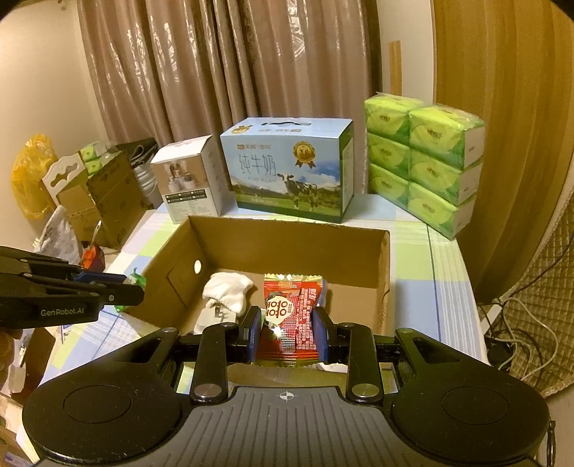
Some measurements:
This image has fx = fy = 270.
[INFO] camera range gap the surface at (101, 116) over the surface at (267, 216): 80.2 centimeters
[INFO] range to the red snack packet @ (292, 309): 14.7 centimeters
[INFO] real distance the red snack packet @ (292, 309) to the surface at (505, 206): 78.1 centimeters
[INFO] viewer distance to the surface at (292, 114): 133.2 centimeters
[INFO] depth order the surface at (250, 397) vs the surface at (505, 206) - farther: The surface at (505, 206)
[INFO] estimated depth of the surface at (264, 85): 122.3 centimeters
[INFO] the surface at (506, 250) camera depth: 67.8 centimeters
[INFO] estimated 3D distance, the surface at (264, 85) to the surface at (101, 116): 128.2 centimeters
